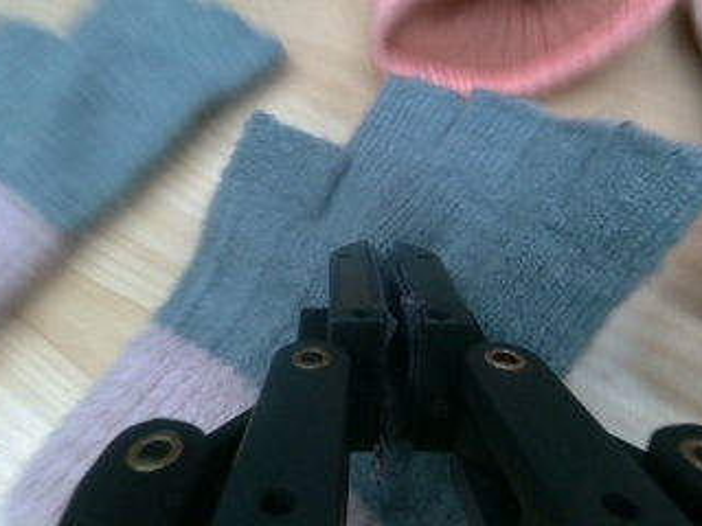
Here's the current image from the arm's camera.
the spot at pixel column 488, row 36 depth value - 16 centimetres
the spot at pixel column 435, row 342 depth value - 7 centimetres
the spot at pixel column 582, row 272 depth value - 9 centimetres
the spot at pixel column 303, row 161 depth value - 12 centimetres
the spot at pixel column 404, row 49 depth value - 16 centimetres
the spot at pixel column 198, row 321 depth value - 12 centimetres
